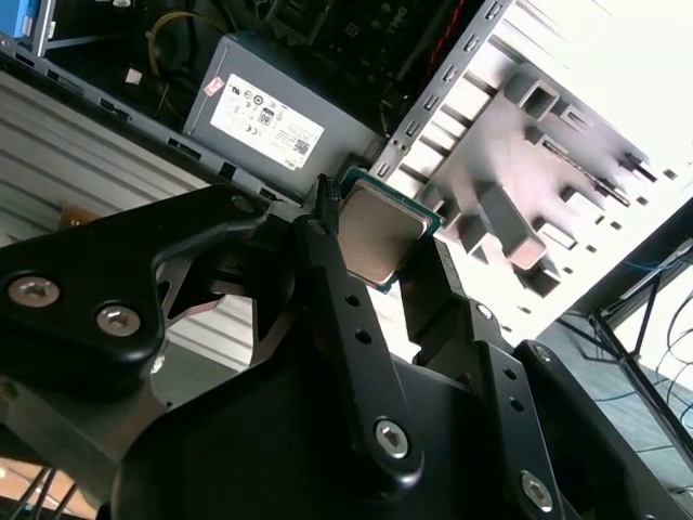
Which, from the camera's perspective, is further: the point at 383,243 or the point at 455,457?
the point at 383,243

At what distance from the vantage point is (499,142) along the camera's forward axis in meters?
0.479

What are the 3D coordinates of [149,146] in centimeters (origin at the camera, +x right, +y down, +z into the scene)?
(-15.0, -8.4, 32.7)

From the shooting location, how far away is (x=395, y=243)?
0.152 meters

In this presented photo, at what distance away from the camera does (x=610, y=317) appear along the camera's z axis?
1557mm

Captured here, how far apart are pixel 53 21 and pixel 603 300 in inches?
67.17

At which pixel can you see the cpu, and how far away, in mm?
(388, 226), 148 mm

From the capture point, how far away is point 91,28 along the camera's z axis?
1.164 feet

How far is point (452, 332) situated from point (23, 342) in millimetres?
97

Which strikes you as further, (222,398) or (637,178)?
(637,178)

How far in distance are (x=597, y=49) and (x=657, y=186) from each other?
0.618 ft

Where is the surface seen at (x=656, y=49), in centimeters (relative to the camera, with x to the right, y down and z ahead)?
(31.5, -21.0, 42.9)

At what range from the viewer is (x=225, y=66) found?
307mm

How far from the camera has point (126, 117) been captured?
318 mm

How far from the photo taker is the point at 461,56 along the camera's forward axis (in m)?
0.284

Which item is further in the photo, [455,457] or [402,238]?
[402,238]

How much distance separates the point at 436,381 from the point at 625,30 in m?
0.489

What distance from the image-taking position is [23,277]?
2.58 inches
